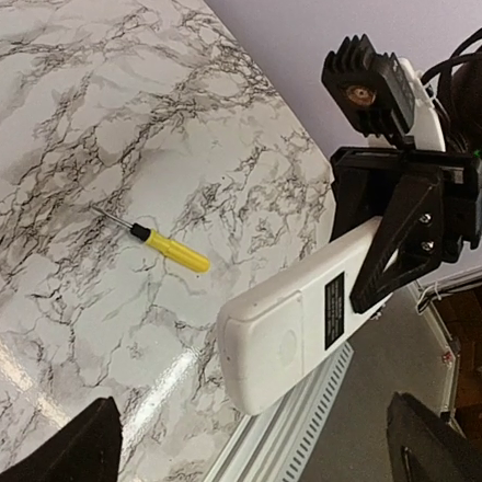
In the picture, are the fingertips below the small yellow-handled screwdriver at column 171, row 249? Yes.
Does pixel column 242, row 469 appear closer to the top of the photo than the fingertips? No.
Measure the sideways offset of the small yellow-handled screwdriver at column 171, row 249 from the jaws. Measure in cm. The lateral move that lines the hand up with the small yellow-handled screwdriver at column 171, row 249 is 8.7 cm to the left.
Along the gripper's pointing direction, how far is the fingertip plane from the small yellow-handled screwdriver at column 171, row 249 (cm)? To be level with the small yellow-handled screwdriver at column 171, row 249, the gripper must still advance 28.5 cm.
